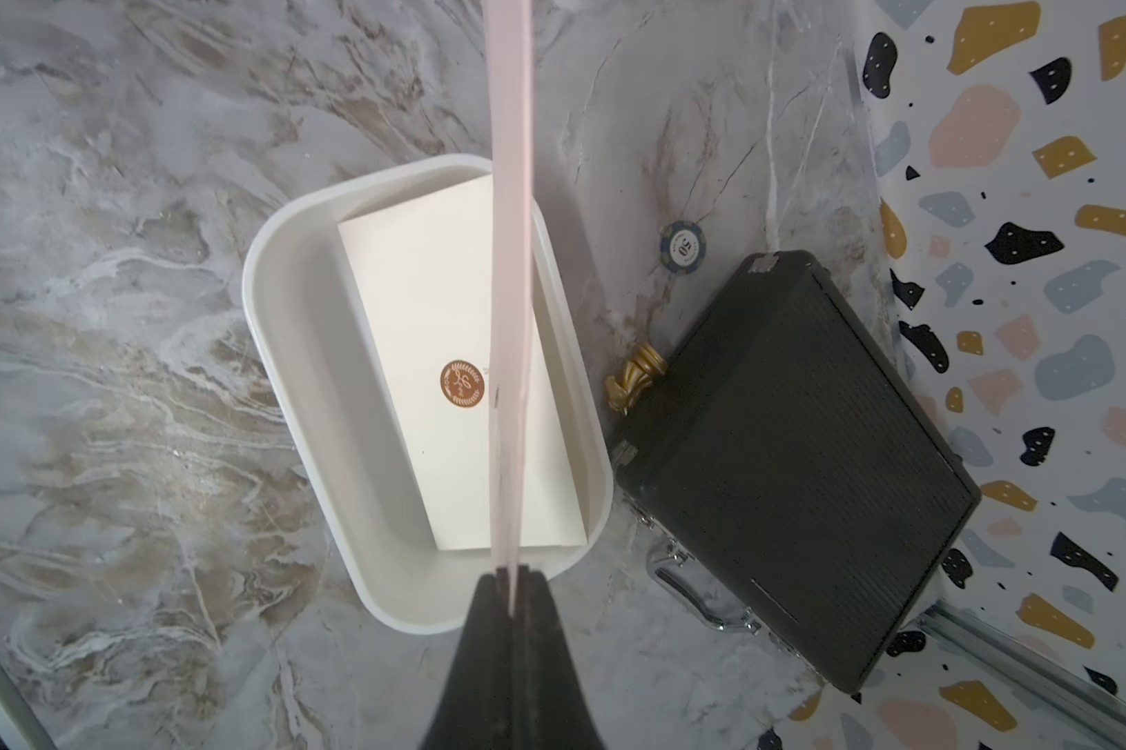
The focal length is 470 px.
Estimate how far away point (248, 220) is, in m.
0.282
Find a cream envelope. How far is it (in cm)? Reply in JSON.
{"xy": [434, 295], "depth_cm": 28.0}
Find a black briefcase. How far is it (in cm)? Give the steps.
Position in the image: (793, 459)
Opposite edges: (712, 575), (894, 370)
Span in the image = √((894 - 712)² + (575 - 370)²) = 274 px
True span ≈ 20.3 cm
Distance from the camera = focal length × true span / span in the image = 470 × 20.3 / 274 = 34.8 cm
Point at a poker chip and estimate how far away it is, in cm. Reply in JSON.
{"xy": [683, 248], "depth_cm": 36.5}
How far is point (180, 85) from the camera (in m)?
0.265
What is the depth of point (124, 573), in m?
0.283
